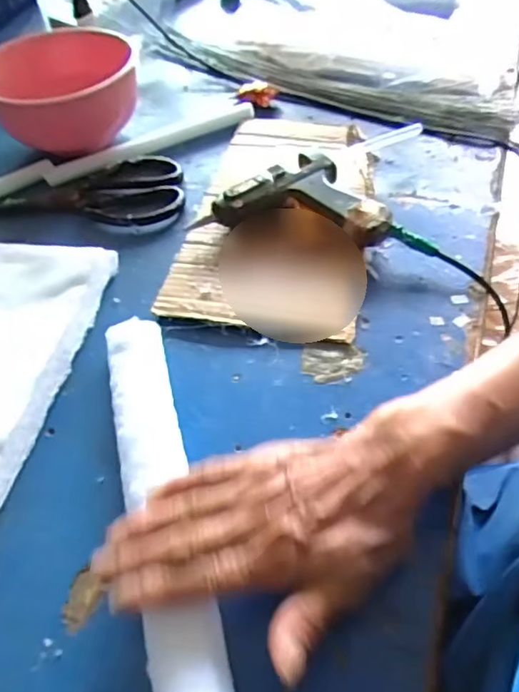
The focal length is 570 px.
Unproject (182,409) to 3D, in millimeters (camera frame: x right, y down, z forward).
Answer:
(-50, 41, 366)

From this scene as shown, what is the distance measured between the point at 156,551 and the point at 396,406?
14.4cm

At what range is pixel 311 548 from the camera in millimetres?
268

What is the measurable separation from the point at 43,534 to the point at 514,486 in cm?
29.5

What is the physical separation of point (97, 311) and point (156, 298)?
45 mm

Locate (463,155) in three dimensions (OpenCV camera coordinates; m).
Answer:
(0.190, -0.177, 0.535)

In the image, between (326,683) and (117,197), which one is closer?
(326,683)

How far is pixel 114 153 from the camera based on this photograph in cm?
55.1

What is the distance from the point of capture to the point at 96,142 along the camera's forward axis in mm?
552

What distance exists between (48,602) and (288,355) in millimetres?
206

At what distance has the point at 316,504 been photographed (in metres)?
0.278

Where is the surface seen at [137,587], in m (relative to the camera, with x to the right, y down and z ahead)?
(-0.057, 0.114, 0.265)

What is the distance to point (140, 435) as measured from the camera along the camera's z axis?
334mm

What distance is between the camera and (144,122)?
625 mm

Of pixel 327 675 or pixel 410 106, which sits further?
pixel 410 106

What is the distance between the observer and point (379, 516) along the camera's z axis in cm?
27.4

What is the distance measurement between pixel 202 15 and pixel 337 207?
0.501 m

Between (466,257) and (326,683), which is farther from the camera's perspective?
(466,257)

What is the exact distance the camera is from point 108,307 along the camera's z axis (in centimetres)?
43.7

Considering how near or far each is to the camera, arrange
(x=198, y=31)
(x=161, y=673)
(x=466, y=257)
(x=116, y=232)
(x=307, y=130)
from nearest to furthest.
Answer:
(x=161, y=673), (x=466, y=257), (x=116, y=232), (x=307, y=130), (x=198, y=31)

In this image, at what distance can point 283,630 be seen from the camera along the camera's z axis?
0.249m

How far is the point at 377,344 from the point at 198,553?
0.194 m

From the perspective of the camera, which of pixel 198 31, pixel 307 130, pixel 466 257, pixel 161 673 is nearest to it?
pixel 161 673
